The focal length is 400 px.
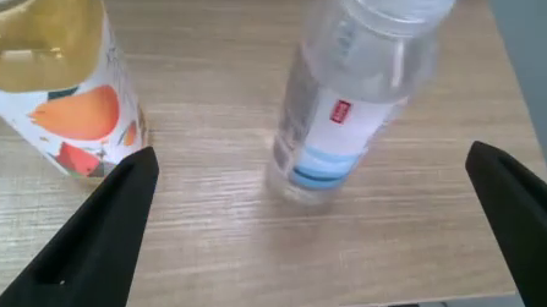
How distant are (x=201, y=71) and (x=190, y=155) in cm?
7.4

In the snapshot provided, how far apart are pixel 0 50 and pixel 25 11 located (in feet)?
0.061

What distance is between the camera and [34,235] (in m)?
0.264

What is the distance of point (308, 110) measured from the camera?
0.189 meters

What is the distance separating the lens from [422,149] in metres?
0.333

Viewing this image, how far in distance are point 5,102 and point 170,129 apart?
0.462 ft

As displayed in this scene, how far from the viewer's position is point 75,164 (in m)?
0.246

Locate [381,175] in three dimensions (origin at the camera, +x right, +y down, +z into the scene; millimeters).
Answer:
(86, 18, 318)

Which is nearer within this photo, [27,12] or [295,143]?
[27,12]

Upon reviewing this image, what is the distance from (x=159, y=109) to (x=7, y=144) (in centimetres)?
10.8

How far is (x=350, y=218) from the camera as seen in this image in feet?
0.984

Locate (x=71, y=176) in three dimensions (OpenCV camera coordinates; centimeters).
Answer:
(-14.1, 1.7, 28.0)

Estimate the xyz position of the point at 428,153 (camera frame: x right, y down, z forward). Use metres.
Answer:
(0.130, 0.000, 0.332)

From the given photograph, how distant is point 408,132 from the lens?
33.8 cm

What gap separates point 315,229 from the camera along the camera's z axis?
294mm

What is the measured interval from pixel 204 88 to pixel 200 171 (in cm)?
7.1

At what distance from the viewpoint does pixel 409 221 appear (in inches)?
12.00

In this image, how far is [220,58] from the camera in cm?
33.9

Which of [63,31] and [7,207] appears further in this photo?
[7,207]

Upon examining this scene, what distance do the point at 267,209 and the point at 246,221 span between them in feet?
0.060

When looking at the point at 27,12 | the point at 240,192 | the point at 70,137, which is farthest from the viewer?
the point at 240,192

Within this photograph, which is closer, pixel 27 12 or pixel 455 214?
pixel 27 12

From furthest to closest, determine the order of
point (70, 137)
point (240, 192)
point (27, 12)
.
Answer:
point (240, 192)
point (70, 137)
point (27, 12)
